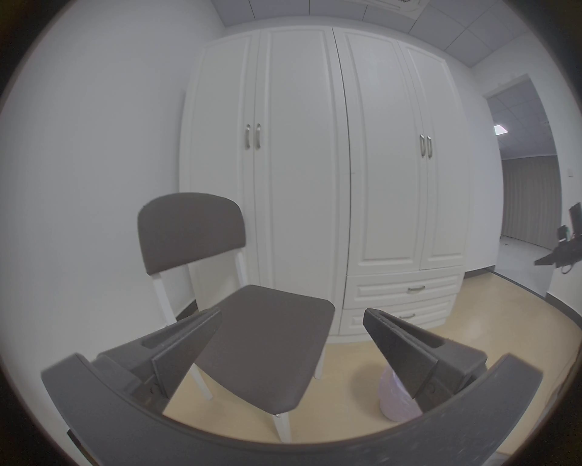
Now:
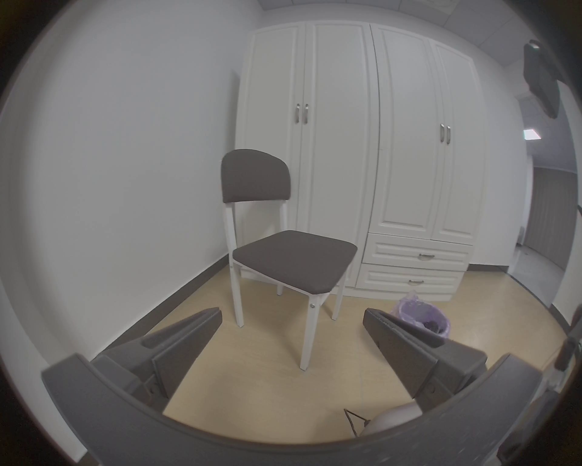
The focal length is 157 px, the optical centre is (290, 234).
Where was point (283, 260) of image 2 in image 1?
[231, 354]
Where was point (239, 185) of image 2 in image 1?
[166, 247]
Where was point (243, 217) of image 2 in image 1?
[196, 267]
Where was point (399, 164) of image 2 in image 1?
[377, 190]
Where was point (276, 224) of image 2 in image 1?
[235, 277]
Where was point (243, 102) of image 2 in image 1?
[188, 128]
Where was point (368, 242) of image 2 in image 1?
[348, 285]
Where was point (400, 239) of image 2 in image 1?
[385, 276]
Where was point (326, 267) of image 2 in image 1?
[290, 363]
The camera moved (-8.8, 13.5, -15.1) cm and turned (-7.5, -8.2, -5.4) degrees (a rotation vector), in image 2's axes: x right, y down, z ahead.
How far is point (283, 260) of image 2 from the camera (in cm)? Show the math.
In image 1: (231, 354)
Lens distortion: too large to triangulate
Depth by eye: about 48.7 cm
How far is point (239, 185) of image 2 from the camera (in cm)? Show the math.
In image 1: (166, 247)
Lens distortion: too large to triangulate
Depth by eye: about 53.2 cm
